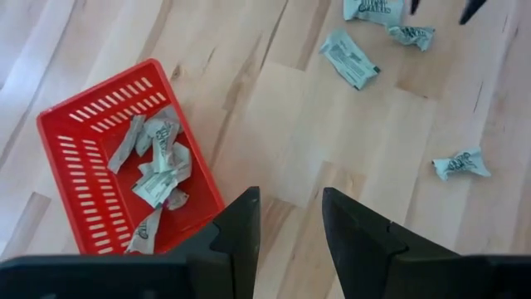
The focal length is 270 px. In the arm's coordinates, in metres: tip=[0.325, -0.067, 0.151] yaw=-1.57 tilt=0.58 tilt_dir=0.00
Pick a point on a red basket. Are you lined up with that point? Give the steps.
Red basket: at (84, 124)
Going straight down, the gripper lands at: (279, 208)
Gap right in the image ≈ -0.181 m
Gap up in the image ≈ 0.074 m
Image right, in the arm's axes = (cos(yaw), sin(yaw)) = (cos(-1.57), sin(-1.57)) = (0.001, -1.000)
Image up, in the arm's axes = (-sin(yaw), cos(yaw)) = (1.000, 0.001)
Move = gap right × image right + gap up × image up = -0.181 × (0.001, -1.000) + 0.074 × (1.000, 0.001) = (0.074, 0.181) m
Target = tip + move = (0.325, -0.067) + (0.074, 0.181) = (0.399, 0.114) m
Length of the move = √(0.074² + 0.181²) = 0.196 m
Lined up (within 0.02 m)? 0.196 ≥ 0.02, so no
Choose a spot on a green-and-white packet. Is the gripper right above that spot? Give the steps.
Green-and-white packet: at (340, 50)
Going straight down, the gripper lands at: (279, 208)
Gap right in the image ≈ 0.062 m
Gap up in the image ≈ 0.154 m
Image right, in the arm's axes = (cos(yaw), sin(yaw)) = (cos(-1.57), sin(-1.57)) = (0.001, -1.000)
Image up, in the arm's axes = (-sin(yaw), cos(yaw)) = (1.000, 0.001)
Move = gap right × image right + gap up × image up = 0.062 × (0.001, -1.000) + 0.154 × (1.000, 0.001) = (0.154, -0.062) m
Target = tip + move = (0.325, -0.067) + (0.154, -0.062) = (0.479, -0.129) m
Length of the move = √(0.154² + (-0.062)²) = 0.166 m
Lined up (within 0.02 m)? 0.166 ≥ 0.02, so no
